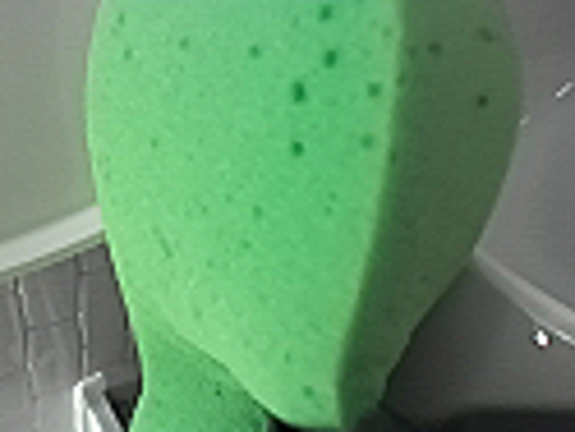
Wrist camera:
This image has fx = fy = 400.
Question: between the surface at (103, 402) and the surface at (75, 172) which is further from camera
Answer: the surface at (103, 402)

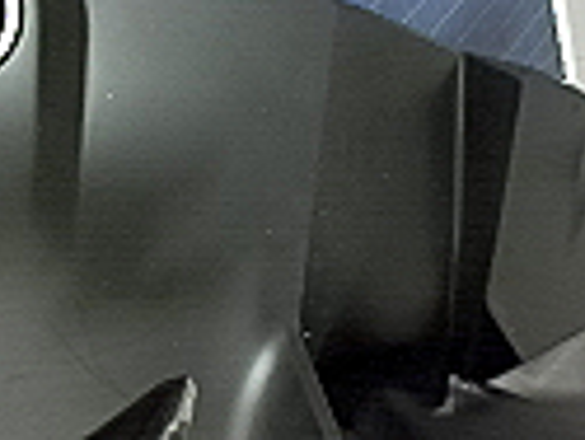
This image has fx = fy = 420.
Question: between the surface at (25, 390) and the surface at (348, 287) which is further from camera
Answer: the surface at (348, 287)

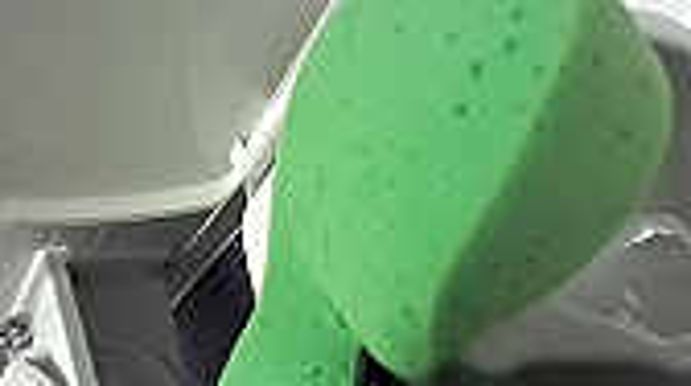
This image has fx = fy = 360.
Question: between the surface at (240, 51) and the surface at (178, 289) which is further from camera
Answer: the surface at (178, 289)

